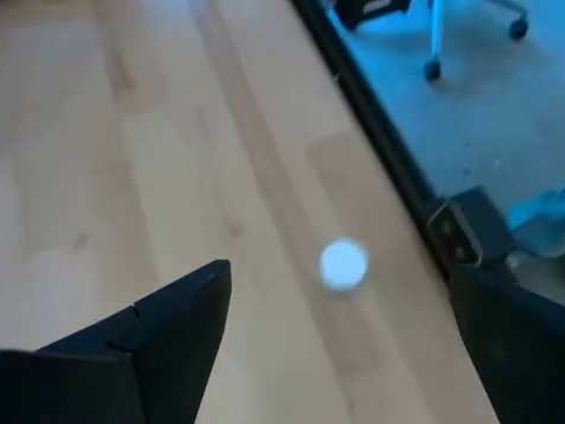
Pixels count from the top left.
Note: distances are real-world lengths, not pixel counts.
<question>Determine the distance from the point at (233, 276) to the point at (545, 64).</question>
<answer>Approx. 160.2 cm</answer>
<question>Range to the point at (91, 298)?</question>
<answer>Approx. 28.8 cm</answer>
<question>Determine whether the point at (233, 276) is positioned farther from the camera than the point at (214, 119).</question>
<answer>No</answer>
